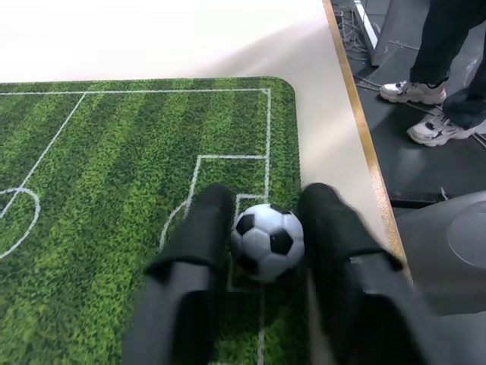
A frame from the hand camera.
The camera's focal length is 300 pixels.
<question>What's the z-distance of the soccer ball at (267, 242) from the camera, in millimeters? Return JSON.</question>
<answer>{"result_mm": 80}</answer>
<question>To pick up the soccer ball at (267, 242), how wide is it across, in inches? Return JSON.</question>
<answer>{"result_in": 0.8}</answer>
